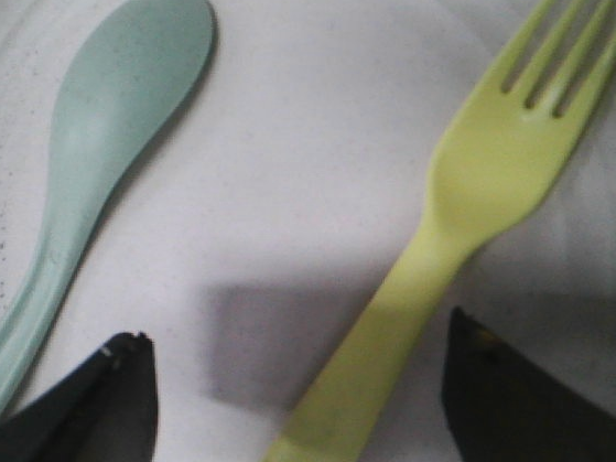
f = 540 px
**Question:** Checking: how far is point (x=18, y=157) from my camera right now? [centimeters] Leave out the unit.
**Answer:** 16.4

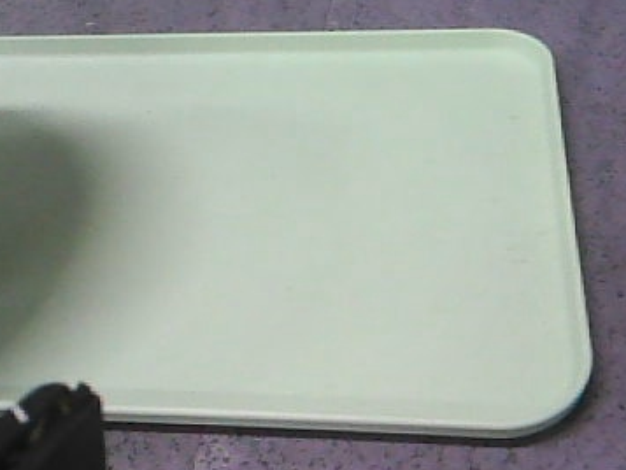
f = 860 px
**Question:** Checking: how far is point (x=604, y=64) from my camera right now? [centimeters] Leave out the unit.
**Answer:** 46.4

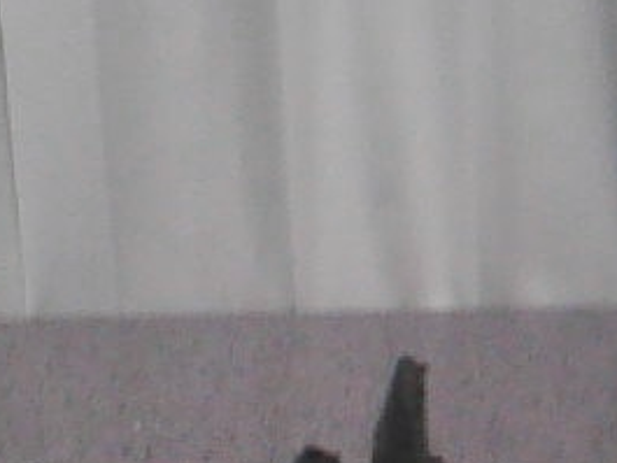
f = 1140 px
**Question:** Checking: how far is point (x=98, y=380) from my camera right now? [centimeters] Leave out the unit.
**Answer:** 69.1

